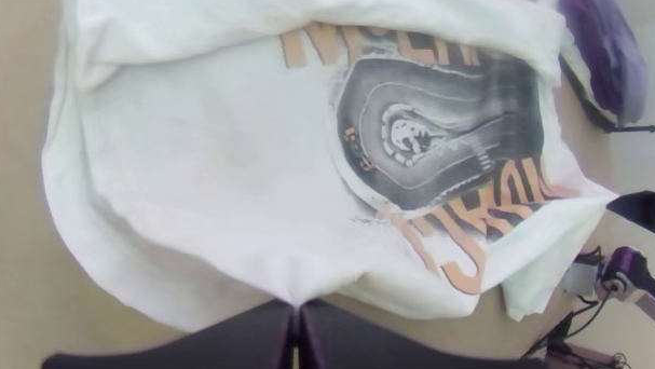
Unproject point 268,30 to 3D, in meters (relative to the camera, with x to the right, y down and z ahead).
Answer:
(-0.042, -0.115, 0.258)

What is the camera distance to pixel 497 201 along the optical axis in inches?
15.11

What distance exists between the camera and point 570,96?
550mm

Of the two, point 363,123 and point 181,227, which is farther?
point 363,123

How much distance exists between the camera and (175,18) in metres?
0.22

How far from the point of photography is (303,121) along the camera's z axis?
288 millimetres

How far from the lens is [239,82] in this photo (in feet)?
0.86

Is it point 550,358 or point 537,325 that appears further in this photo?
point 550,358

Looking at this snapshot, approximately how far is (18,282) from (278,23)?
10.42 inches

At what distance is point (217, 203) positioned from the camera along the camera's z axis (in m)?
0.25

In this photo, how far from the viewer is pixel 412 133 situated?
0.34 meters

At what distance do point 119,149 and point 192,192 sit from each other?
0.06 m

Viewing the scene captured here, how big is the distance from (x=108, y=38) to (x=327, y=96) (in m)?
0.17

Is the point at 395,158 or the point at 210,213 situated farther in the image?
the point at 395,158

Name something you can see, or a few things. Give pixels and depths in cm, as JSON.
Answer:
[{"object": "t-shirt", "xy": [201, 147], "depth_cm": 24.8}]

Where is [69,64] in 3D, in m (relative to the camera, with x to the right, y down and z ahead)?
(-0.171, -0.085, 0.198)

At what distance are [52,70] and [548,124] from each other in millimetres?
567

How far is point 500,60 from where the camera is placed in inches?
15.97
